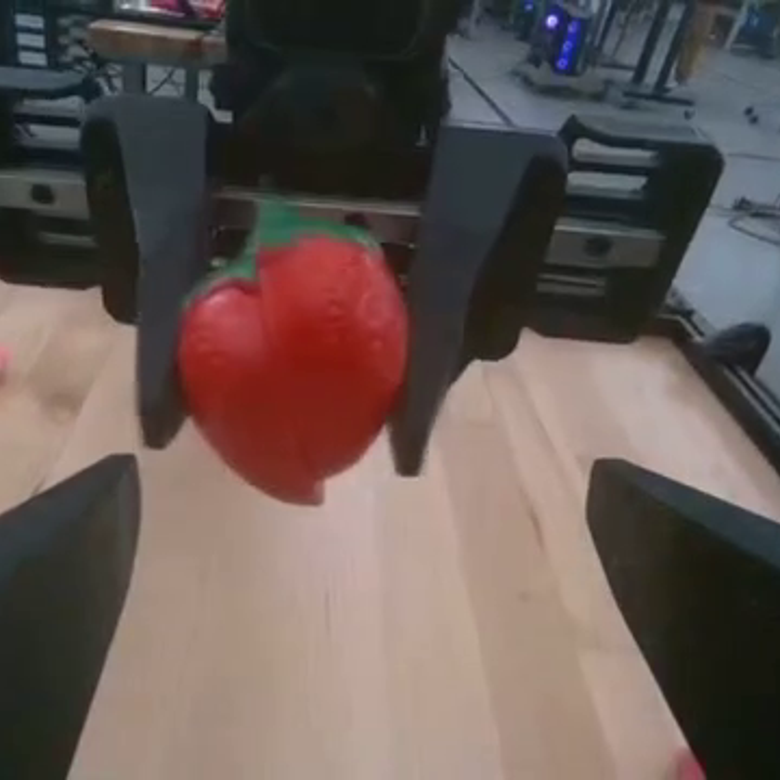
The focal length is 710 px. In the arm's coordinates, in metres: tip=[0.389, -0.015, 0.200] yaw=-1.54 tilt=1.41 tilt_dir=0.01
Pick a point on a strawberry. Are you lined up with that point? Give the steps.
Strawberry: at (291, 371)
Spot straight below the gripper: below the image
Gap right in the image ≈ -0.013 m
Gap up in the image ≈ 0.015 m
Image right, in the arm's axes = (cos(yaw), sin(yaw)) = (cos(-1.54), sin(-1.54)) = (0.031, -1.000)
Image up, in the arm's axes = (-sin(yaw), cos(yaw)) = (1.000, 0.031)
Move = gap right × image right + gap up × image up = -0.013 × (0.031, -1.000) + 0.015 × (1.000, 0.031) = (0.015, 0.013) m
Goal = tip + move = (0.389, -0.015) + (0.015, 0.013) = (0.404, -0.002) m
Distance to move = √(0.015² + 0.013²) = 0.01985 m
Lined up (within 0.02 m)? 0.01985 < 0.02, so yes
